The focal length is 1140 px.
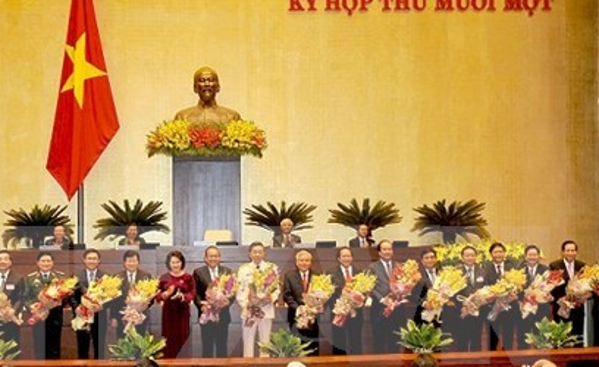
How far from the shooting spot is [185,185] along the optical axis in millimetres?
13020

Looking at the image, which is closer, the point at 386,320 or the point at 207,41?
the point at 386,320

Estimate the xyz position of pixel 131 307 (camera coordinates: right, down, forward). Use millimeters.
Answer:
(-1404, 1037, 9474)

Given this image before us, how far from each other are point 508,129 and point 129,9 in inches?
201

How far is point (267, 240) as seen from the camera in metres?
14.1

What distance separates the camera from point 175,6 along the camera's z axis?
14.6 m

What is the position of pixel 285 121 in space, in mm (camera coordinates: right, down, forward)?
(-179, -799, 14603)

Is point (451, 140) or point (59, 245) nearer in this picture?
point (59, 245)

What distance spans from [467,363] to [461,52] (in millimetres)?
7039

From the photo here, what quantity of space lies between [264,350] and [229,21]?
617 centimetres

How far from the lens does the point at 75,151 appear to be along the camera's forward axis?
13.1 meters

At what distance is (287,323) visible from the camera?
10.9 m

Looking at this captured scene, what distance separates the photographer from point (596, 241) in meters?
14.9

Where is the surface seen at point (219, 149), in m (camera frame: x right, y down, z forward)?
(-0.90, -0.39, 12.77)

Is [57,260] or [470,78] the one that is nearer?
[57,260]

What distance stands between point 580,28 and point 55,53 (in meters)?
6.81

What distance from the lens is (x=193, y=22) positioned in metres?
14.6

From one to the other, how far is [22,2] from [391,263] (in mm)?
6311

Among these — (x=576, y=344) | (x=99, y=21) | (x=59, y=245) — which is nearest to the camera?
(x=576, y=344)

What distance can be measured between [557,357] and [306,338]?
2.30m

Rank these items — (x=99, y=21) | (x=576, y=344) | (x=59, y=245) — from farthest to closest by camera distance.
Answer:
(x=99, y=21) > (x=59, y=245) > (x=576, y=344)

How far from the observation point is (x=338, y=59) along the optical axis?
14726 mm

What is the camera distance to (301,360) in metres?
8.33
